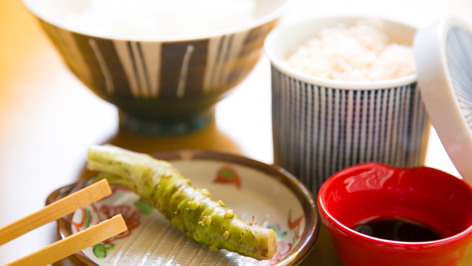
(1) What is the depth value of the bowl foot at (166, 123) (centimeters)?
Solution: Depth: 44.6 cm.
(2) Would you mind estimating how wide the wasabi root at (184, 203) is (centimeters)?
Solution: roughly 2.1 cm
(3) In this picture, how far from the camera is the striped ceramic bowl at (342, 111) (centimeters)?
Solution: About 35.0 cm from the camera.
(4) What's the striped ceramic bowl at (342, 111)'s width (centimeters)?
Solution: About 8.9 cm, judging by the image.
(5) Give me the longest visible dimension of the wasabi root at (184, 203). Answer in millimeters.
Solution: 107 mm or so.
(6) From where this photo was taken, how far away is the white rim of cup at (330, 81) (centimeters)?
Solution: Its depth is about 34.3 cm.
